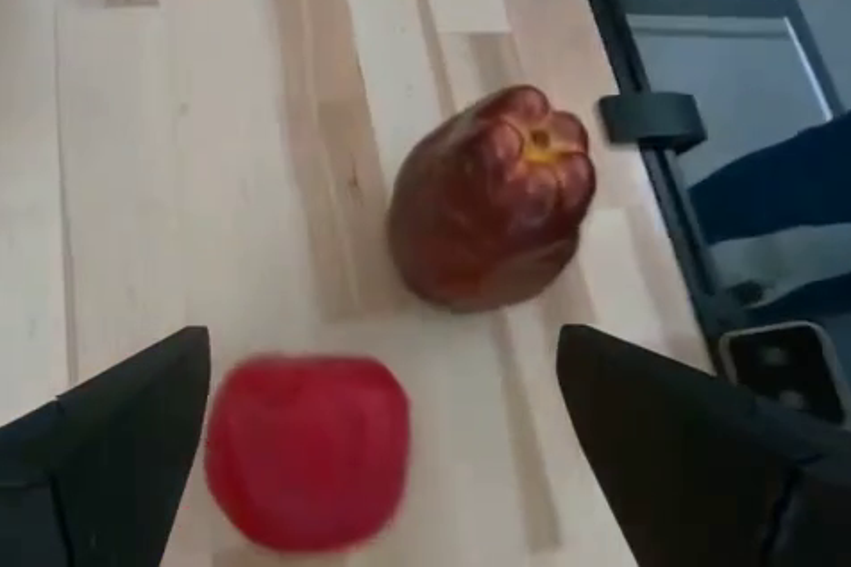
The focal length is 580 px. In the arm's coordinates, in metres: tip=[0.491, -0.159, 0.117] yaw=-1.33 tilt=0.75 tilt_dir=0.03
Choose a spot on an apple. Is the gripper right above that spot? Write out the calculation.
Apple: pixel (306, 453)
Going straight down, the gripper lands at: (332, 399)
Gap right in the picture ≈ -0.007 m
Gap up in the picture ≈ -0.015 m
Picture right, in the arm's axes = (cos(yaw), sin(yaw)) = (cos(-1.33), sin(-1.33)) = (0.238, -0.971)
Picture up, in the arm's axes = (-sin(yaw), cos(yaw)) = (0.971, 0.238)
Move = gap right × picture right + gap up × picture up = -0.007 × (0.238, -0.971) + (-0.015) × (0.971, 0.238) = (-0.016, 0.003) m
Target = tip + move = (0.491, -0.159) + (-0.016, 0.003) = (0.475, -0.156) m
Length of the move = √((-0.016)² + 0.003²) = 0.016 m
Lined up (within 0.02 m)? 0.016 < 0.02, so yes
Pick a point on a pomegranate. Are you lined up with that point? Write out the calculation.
Pomegranate: pixel (490, 199)
Going straight down, the gripper lands at: (332, 399)
Gap right in the picture ≈ 0.049 m
Gap up in the picture ≈ 0.062 m
Picture right, in the arm's axes = (cos(yaw), sin(yaw)) = (cos(-1.33), sin(-1.33)) = (0.238, -0.971)
Picture up, in the arm's axes = (-sin(yaw), cos(yaw)) = (0.971, 0.238)
Move = gap right × picture right + gap up × picture up = 0.049 × (0.238, -0.971) + 0.062 × (0.971, 0.238) = (0.072, -0.033) m
Target = tip + move = (0.491, -0.159) + (0.072, -0.033) = (0.563, -0.192) m
Length of the move = √(0.072² + (-0.033)²) = 0.079 m
Lined up (within 0.02 m)? 0.079 ≥ 0.02, so no
